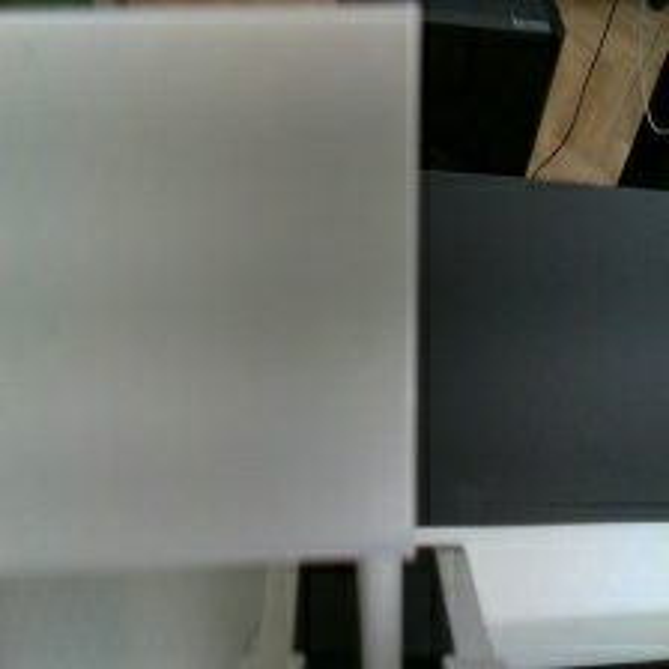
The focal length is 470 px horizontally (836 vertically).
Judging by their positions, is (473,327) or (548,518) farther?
(473,327)

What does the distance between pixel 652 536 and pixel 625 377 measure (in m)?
0.08

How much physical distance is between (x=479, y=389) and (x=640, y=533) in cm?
7.8

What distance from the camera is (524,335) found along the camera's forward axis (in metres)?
0.25

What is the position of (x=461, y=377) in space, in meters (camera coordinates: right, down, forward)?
(0.062, 0.014, 0.240)

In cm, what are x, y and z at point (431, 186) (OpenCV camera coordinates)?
(5.8, -5.0, 29.6)

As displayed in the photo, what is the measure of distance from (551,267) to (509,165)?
2.639ft

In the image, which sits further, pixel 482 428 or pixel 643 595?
pixel 482 428

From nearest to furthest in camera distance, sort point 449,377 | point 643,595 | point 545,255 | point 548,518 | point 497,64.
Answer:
point 643,595 → point 548,518 → point 449,377 → point 545,255 → point 497,64

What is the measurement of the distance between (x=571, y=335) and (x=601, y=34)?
195.2cm

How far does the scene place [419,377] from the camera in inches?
9.38

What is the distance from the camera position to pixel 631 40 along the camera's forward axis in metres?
1.85

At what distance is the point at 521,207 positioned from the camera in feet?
0.97

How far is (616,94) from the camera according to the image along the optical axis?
1707 millimetres

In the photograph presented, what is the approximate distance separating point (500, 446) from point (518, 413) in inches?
0.64

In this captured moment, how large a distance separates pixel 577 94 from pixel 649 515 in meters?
1.72

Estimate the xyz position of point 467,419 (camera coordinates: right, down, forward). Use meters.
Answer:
(0.063, 0.025, 0.231)

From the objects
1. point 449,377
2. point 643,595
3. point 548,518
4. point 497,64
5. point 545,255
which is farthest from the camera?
point 497,64

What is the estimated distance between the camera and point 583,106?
166.8cm

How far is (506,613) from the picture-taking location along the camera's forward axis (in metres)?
0.17

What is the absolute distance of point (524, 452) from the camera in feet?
0.74

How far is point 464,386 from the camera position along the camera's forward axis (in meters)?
0.24

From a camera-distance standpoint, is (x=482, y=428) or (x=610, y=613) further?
(x=482, y=428)
